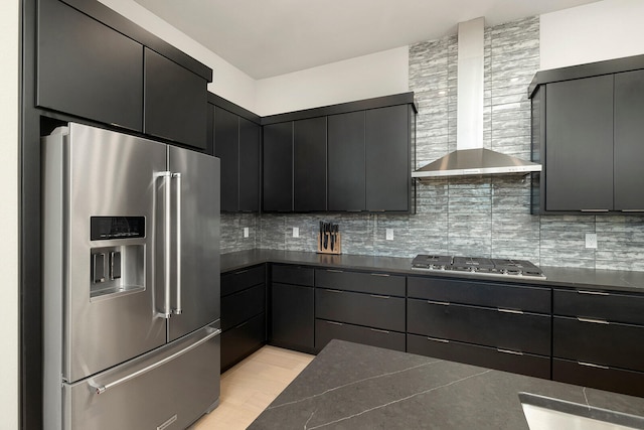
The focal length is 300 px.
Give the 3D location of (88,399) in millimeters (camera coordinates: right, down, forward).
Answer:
(-1050, 827, 1356)

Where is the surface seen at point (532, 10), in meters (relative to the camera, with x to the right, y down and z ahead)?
(1.78, -1.72, 2.55)

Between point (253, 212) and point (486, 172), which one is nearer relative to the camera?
point (486, 172)

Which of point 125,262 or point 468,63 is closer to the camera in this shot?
point 125,262

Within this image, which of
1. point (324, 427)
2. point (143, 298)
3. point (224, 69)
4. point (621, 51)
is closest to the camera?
point (324, 427)

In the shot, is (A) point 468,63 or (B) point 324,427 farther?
(A) point 468,63

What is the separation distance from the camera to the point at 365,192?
2.96 meters

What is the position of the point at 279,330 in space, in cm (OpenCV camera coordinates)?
(-43, 116, 302)

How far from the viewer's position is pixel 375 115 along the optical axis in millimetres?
2904

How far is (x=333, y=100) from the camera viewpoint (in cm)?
345

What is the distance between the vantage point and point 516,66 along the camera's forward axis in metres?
2.69

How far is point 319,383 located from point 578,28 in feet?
11.1

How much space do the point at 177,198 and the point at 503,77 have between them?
291 cm

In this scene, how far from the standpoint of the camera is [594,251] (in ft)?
8.11

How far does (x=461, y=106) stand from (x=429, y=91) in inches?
15.8

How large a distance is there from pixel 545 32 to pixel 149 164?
10.8 ft

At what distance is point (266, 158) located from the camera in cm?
344

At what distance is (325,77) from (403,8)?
1.18 metres

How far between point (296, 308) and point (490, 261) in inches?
71.1

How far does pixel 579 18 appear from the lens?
251 centimetres

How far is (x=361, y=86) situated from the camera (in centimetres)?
331

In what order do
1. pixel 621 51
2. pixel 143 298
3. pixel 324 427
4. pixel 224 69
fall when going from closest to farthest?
1. pixel 324 427
2. pixel 143 298
3. pixel 621 51
4. pixel 224 69

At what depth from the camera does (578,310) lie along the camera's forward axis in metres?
2.02
